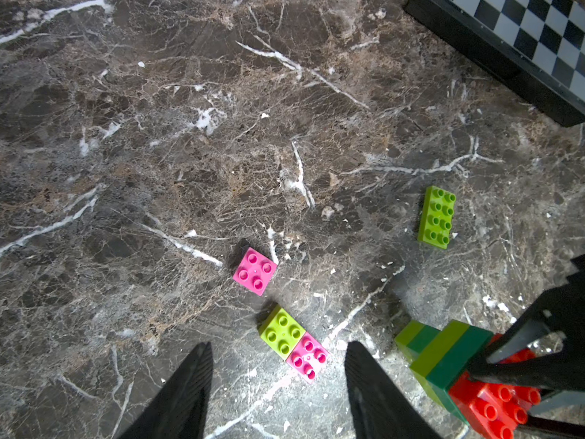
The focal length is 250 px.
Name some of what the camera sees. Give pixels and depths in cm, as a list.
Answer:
- lime long brick [436,217]: 29.3 cm

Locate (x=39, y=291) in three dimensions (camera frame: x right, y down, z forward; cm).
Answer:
(-22.2, 5.9, 20.0)

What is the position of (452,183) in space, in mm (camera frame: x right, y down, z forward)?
(198, -42, 321)

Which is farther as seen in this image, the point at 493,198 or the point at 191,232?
the point at 493,198

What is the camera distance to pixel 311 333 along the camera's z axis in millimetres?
256

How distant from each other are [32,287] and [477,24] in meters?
0.55

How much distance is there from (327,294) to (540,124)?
1.255 feet

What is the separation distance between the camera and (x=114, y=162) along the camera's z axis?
0.23 metres

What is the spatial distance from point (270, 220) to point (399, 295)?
165 mm

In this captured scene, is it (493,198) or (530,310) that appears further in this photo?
(493,198)

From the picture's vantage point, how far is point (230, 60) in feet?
0.87

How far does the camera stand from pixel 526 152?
1.170 feet

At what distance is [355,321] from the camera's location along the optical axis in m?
0.27

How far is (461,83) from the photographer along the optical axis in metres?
0.34

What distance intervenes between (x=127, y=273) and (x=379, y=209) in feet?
0.88

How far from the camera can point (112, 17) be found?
0.24 metres

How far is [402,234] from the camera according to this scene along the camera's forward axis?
0.970 feet

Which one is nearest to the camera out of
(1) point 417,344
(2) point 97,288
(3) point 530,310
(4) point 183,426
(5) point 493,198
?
(4) point 183,426
